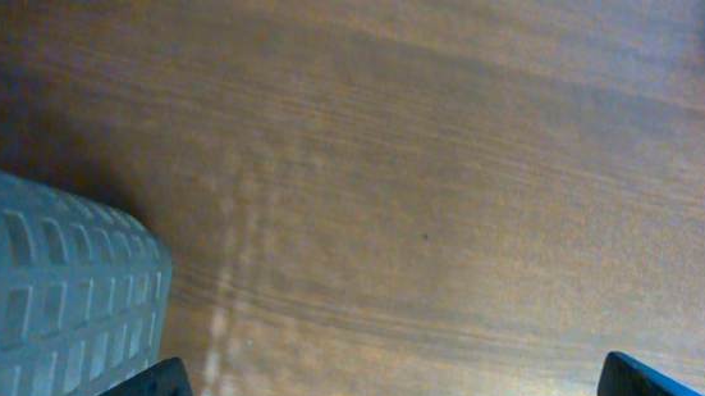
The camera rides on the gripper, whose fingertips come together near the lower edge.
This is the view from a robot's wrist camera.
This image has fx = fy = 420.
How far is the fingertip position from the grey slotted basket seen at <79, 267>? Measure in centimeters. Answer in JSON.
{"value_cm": 21.6}
